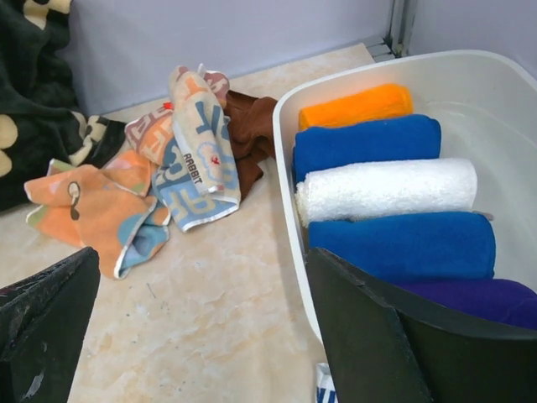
Input: Would a move to the left bring the gripper in line with the brown towel at pixel (247, 109)?
Output: No.
Input: How far is the long towel at pixel (497, 300) from where the fingertips are?
Output: 272 mm.
Input: What advance is still needed to bring the fingertips level with the brown towel at pixel (247, 109)?
Output: 353 mm.
